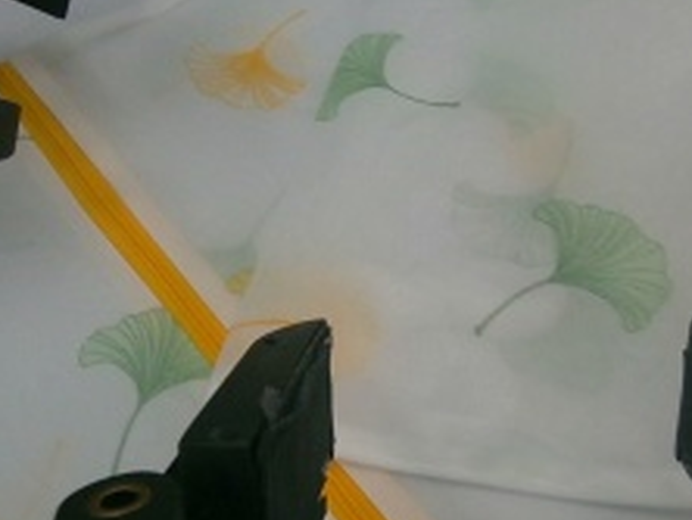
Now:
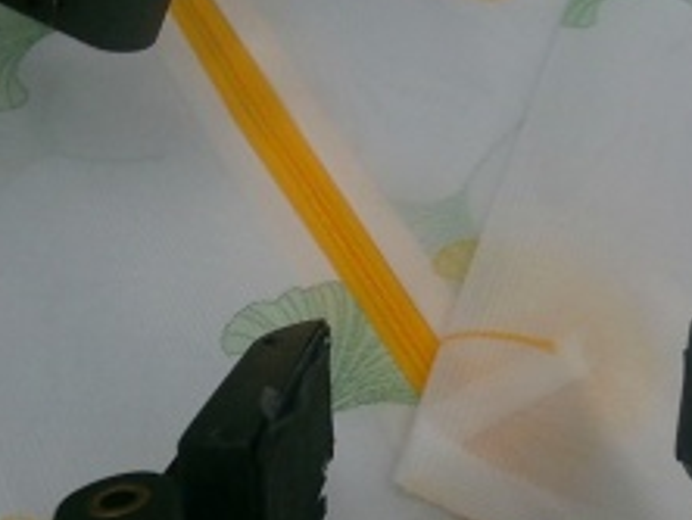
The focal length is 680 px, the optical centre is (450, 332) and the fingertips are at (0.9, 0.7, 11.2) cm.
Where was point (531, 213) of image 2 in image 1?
[294, 243]
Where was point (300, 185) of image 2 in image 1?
[133, 247]
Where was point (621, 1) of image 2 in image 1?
[355, 100]
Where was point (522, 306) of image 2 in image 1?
[287, 302]
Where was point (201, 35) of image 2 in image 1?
[56, 154]
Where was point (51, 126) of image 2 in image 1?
out of view
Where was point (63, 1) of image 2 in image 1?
out of view
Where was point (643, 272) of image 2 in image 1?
[370, 270]
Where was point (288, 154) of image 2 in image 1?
[124, 229]
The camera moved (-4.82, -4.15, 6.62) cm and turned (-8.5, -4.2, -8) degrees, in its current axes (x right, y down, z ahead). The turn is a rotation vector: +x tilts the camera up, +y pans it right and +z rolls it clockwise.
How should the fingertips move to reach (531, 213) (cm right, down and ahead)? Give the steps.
Match in image 1: (294, 243)
Lens distortion: small
With the camera's turn undone = (294, 243) rotated by (8.5, 4.2, 8) degrees = (363, 122)
Parallax in x = 363 − 531 = -168 px
Pixels from centre = 363 − 450 = -87 px
Depth = (focal length × move right − pixels from centre × move ahead) ÷ parallax = (680 × (-4.82) − (-87) × 6.62) ÷ (-168) = (-3277.6 − (-575.94)) ÷ (-168) = -2701.66 ÷ (-168) = 16.1 cm
Right of the camera = (x − centre x) × depth ÷ focal length = (531 − 450) × 16.1 ÷ 680 = 1.9 cm
Down from the camera = (y − centre y) × depth ÷ focal length = (213 − 332) × 16.1 ÷ 680 = -2.8 cm
Offset = (right, down, depth) − fingertips = (1.9, -2.8, 16.1) − (0.9, 0.7, 11.2) = (1.0, -3.5, 4.9) cm
Would the fingertips close on that exact spot? no
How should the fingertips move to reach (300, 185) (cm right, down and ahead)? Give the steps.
Match in image 1: (133, 247)
Lens distortion: small
With the camera's turn undone = (133, 247) rotated by (8.5, 4.2, 8) degrees = (204, 106)
Parallax in x = 204 − 300 = -96 px
Pixels from centre = 204 − 450 = -246 px
Depth = (focal length × move right − pixels from centre × move ahead) ÷ parallax = (680 × (-4.82) − (-246) × 6.62) ÷ (-96) = (-3277.6 − (-1628.52)) ÷ (-96) = -1649.08 ÷ (-96) = 17.2 cm
Right of the camera = (x − centre x) × depth ÷ focal length = (300 − 450) × 17.2 ÷ 680 = -3.8 cm
Down from the camera = (y − centre y) × depth ÷ focal length = (185 − 332) × 17.2 ÷ 680 = -3.7 cm
Offset = (right, down, depth) − fingertips = (-3.8, -3.7, 17.2) − (0.9, 0.7, 11.2) = (-4.7, -4.4, 6.0) cm
Would the fingertips close on that exact spot? no
